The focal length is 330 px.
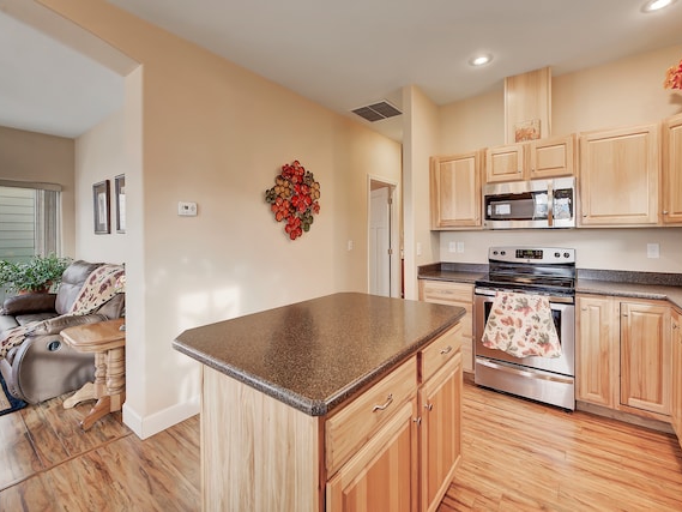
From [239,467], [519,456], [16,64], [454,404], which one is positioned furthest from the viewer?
[16,64]

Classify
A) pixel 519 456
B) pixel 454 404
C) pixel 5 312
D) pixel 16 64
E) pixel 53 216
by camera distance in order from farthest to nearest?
pixel 53 216 > pixel 5 312 > pixel 16 64 > pixel 519 456 > pixel 454 404

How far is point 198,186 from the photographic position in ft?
8.10

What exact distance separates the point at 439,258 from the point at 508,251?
782 millimetres

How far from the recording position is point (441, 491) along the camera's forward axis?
1.48 meters

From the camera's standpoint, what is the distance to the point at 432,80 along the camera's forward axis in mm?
3014

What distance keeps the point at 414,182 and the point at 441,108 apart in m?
1.14

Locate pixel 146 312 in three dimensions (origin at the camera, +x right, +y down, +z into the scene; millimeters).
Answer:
(-1264, 368, 2203)

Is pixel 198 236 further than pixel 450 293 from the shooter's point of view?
No

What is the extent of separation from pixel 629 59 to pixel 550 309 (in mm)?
2108

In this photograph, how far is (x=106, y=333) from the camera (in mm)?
2410

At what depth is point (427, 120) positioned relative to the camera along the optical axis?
132 inches

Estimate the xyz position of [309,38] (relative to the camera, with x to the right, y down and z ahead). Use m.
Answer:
(-0.22, -1.57, 2.40)

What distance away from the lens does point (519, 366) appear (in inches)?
101

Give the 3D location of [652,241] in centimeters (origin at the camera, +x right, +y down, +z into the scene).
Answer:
(243, -11, 252)

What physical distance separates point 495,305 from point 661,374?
1047mm

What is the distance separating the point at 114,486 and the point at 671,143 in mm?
3974

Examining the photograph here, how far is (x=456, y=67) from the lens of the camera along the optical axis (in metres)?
2.78

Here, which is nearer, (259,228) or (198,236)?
(198,236)

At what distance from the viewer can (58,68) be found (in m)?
2.88

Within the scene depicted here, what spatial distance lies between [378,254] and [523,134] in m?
2.67

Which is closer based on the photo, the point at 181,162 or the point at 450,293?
the point at 181,162

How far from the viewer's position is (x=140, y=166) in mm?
2166
